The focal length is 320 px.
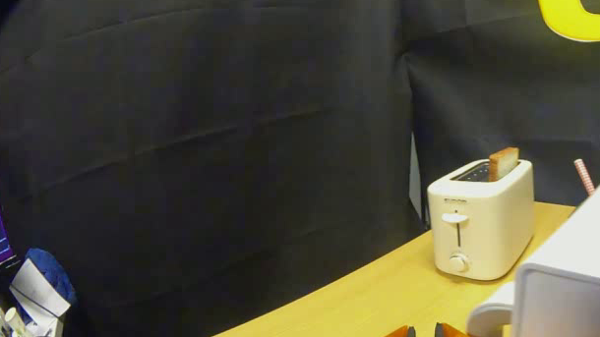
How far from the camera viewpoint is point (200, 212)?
0.748 meters

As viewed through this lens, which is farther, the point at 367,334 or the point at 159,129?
the point at 159,129

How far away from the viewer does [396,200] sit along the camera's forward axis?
0.954 m

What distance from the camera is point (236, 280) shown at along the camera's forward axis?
78.5 centimetres

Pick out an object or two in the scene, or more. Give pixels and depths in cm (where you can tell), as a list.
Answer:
- pink striped stick (584, 176): 36.8 cm
- white toaster (480, 224): 37.0 cm
- handle (490, 314)

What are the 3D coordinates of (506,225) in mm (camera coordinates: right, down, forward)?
(279, 89, 370)

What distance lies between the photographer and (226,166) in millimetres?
765

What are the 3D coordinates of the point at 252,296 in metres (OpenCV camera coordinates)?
(-0.152, 0.374, 0.800)

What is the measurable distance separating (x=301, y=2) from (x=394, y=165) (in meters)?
0.620

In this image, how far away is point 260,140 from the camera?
2.587 feet

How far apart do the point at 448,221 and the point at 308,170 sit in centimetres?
48.6

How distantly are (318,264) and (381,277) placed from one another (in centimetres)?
38.3

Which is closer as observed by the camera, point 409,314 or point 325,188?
point 409,314

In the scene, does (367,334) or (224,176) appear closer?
(367,334)

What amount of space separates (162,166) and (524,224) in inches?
29.56

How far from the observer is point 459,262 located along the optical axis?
1.306 feet

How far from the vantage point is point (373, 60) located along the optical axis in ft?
2.877

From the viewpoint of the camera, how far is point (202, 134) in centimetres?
73.6
